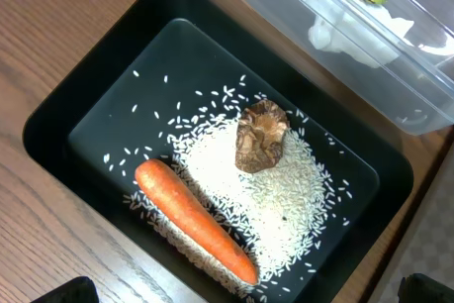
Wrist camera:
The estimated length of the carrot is one hundred twenty-nine millimetres.
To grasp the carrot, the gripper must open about twenty-four millimetres.
